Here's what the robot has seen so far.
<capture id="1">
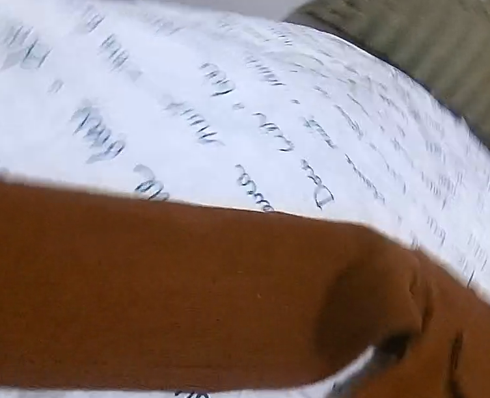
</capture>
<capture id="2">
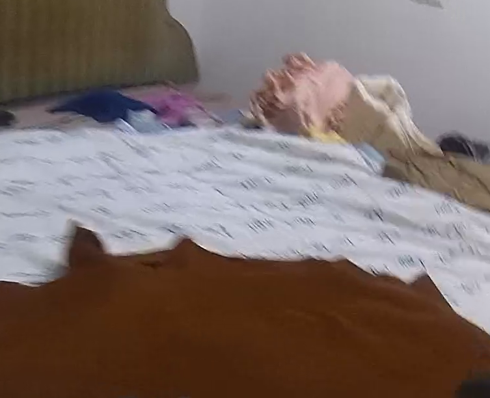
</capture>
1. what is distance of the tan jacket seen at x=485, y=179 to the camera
0.796 m.
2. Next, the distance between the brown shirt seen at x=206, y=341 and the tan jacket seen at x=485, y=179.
0.681 m.
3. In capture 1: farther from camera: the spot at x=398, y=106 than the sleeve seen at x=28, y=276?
Yes.
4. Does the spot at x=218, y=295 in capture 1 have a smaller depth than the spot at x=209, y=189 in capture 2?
Yes.
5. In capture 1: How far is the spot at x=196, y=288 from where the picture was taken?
0.187 m.
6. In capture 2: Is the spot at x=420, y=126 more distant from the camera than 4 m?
No.
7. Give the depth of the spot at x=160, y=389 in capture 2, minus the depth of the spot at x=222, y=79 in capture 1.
-0.078 m.
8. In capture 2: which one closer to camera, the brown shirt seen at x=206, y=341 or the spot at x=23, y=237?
The brown shirt seen at x=206, y=341.
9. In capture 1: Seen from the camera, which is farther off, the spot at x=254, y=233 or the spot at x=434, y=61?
The spot at x=434, y=61.
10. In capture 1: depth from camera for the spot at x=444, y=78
1.294 m.
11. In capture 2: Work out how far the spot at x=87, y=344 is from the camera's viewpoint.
0.290 m.
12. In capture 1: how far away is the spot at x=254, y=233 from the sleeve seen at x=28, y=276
0.108 m.
